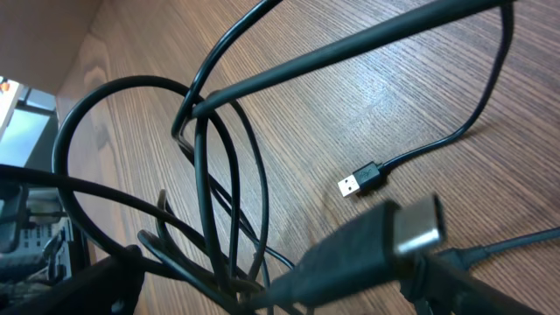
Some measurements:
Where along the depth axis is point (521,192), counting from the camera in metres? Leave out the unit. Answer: 0.143
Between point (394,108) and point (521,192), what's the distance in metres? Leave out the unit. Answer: 0.083
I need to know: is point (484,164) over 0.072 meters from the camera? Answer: yes
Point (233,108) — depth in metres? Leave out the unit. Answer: 0.287
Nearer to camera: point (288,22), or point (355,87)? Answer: point (355,87)
